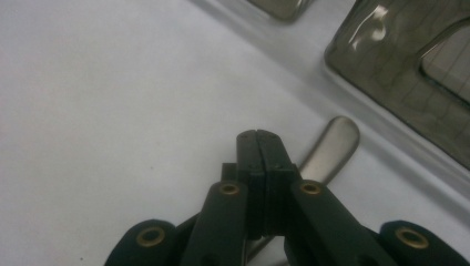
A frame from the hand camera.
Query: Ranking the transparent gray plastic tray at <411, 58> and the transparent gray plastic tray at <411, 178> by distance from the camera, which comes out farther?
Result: The transparent gray plastic tray at <411, 178>
